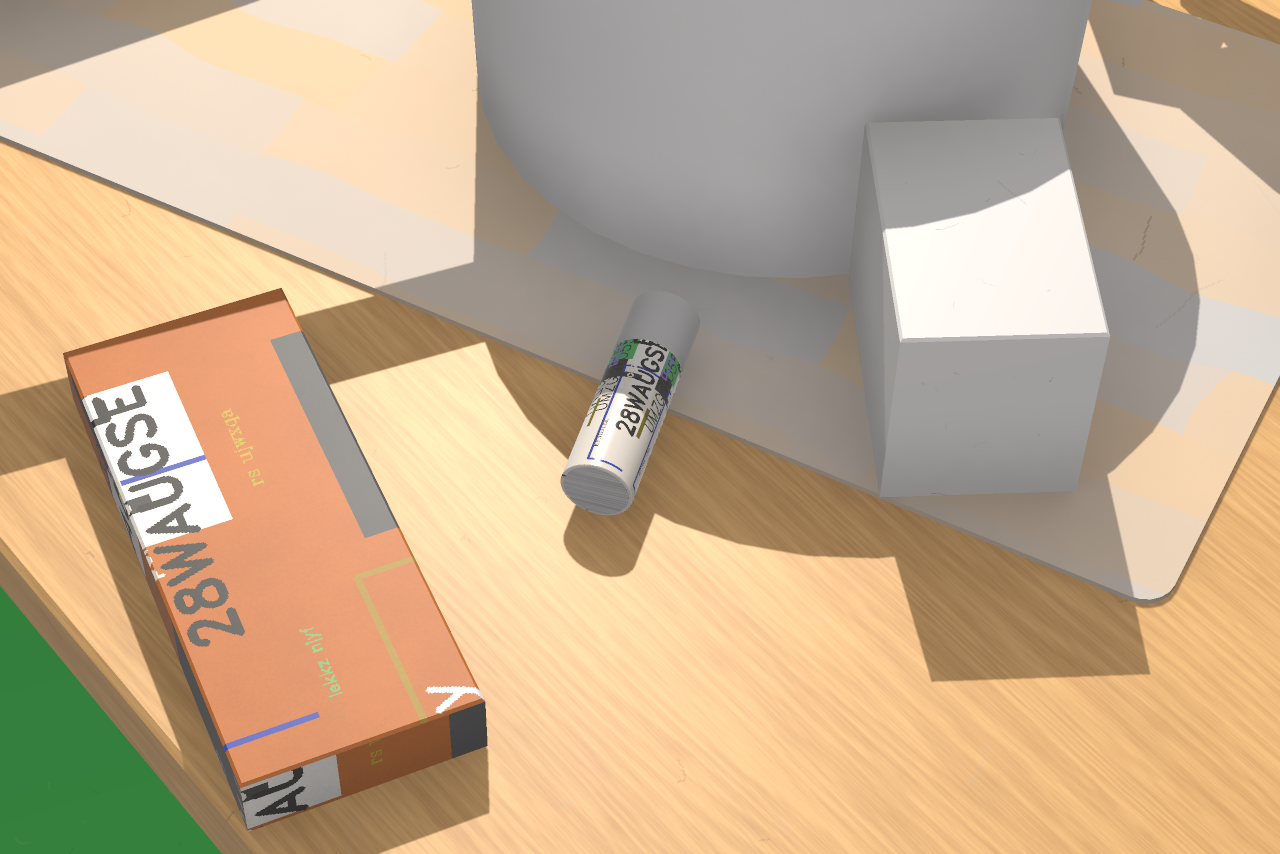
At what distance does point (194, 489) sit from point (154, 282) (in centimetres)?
10.5

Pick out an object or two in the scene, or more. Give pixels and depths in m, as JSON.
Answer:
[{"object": "battery", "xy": [630, 404], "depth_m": 0.727}]

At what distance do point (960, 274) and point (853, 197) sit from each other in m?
0.075

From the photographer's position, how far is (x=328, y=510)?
70.1 cm

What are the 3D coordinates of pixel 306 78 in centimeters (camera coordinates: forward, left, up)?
(84.5, 10.9, 11.4)

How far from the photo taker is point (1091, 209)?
0.810 metres

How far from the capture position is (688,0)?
2.330 feet

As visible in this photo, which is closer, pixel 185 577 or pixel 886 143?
pixel 185 577

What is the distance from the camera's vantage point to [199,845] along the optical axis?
5.124 ft

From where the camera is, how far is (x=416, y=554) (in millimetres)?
720

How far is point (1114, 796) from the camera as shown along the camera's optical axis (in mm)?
671

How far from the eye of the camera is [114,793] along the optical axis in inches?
62.41

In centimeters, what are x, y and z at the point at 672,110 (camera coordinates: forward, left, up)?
(74.4, -0.9, 9.1)

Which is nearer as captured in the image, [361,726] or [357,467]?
[361,726]

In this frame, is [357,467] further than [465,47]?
No

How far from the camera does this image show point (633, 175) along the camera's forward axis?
0.771 metres

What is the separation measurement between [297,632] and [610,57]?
19.0 centimetres

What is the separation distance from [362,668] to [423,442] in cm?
9.8
